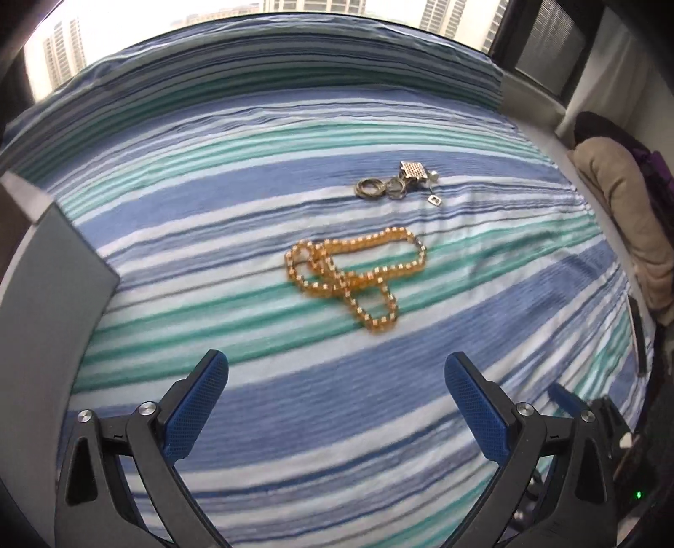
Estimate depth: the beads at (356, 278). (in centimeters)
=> Close to 18.6 cm.
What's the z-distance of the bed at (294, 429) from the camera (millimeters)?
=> Looks like 136 mm.
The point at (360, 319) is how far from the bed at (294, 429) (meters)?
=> ~0.084 m
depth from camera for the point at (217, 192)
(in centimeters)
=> 21.2 cm.
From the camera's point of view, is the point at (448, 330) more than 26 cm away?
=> No
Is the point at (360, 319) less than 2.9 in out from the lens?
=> No
